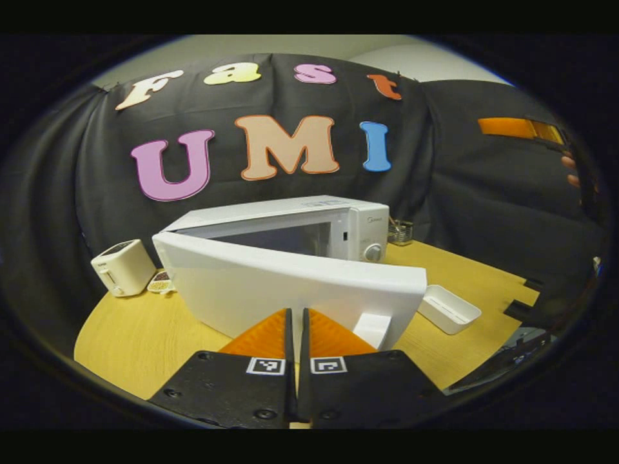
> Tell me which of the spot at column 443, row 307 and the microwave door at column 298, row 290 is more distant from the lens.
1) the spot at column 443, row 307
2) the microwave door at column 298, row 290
1
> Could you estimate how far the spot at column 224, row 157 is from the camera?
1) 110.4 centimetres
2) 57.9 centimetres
2
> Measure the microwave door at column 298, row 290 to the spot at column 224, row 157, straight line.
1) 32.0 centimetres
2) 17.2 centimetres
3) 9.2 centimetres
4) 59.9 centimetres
4
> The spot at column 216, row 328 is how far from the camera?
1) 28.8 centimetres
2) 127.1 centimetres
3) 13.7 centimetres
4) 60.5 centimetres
1
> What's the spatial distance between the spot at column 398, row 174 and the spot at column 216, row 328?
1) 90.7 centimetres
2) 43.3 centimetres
1
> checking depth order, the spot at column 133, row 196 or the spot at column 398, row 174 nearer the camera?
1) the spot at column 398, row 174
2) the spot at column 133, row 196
2
